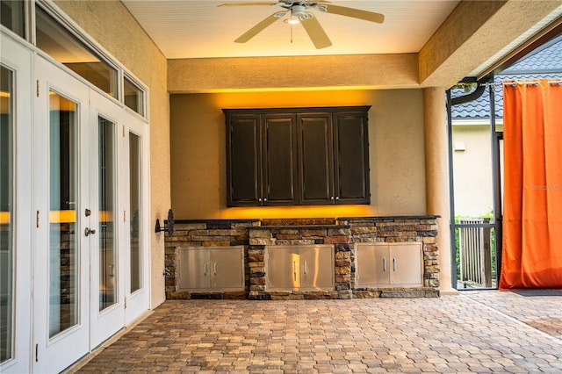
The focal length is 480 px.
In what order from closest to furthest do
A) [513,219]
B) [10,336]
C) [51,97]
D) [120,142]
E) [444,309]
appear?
[10,336], [51,97], [120,142], [444,309], [513,219]

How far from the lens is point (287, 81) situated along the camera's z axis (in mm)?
6031

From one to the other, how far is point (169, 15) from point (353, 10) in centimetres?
202

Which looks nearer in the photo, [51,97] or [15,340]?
[15,340]

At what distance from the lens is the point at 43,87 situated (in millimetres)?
2986

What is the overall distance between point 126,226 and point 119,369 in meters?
1.51

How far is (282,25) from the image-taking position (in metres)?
5.00

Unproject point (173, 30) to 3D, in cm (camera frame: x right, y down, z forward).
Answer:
(-114, -166, 512)

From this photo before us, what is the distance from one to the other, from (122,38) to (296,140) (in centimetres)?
247

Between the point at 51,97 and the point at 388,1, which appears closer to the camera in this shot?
the point at 51,97

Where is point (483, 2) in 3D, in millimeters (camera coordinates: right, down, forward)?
(1696, -1549, 4059)

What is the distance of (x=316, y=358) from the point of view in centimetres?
346

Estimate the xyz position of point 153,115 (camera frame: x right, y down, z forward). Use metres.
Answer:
(-1.44, -0.81, 5.47)

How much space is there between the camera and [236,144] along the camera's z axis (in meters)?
6.11

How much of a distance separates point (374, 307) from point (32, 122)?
3866 mm

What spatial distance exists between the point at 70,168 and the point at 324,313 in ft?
9.40

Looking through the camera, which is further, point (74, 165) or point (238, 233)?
point (238, 233)

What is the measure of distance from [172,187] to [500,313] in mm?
4087

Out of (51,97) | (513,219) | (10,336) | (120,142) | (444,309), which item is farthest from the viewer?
(513,219)

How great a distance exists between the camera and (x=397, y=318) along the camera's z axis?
15.6 feet

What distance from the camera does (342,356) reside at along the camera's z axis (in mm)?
3527

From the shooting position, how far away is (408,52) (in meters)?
6.00

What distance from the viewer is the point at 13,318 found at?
8.54 feet
